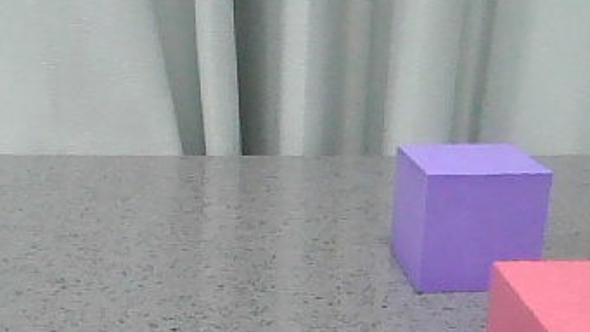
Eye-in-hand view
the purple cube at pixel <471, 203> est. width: 7.9cm.
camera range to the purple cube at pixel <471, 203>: 39.7cm.
